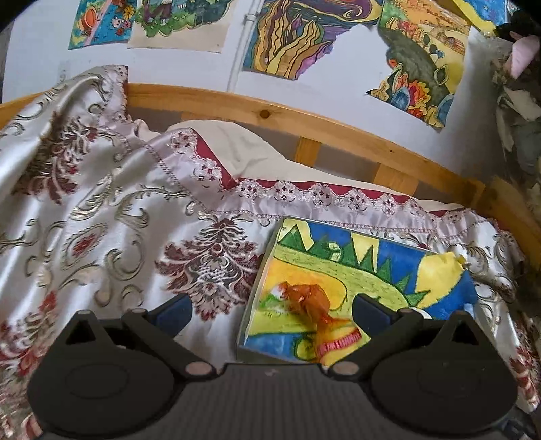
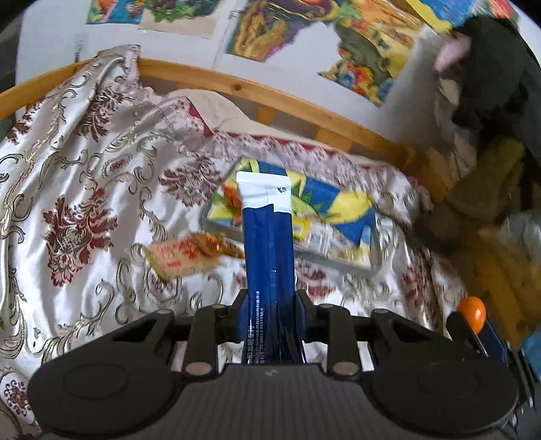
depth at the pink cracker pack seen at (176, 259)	0.349 m.
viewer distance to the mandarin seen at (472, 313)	0.145 m.
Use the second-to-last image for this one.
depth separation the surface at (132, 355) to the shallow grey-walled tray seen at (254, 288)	0.231 m.
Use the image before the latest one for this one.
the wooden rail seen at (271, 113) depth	0.472 m.
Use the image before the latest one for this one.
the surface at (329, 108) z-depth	0.515 m.
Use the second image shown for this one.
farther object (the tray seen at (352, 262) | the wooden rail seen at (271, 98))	The wooden rail.
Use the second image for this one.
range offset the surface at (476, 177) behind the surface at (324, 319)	0.288 m.
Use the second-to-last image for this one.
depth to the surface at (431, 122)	0.505 m.
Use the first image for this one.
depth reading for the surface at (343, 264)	0.387 m.
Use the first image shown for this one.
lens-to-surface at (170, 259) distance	0.329 m.
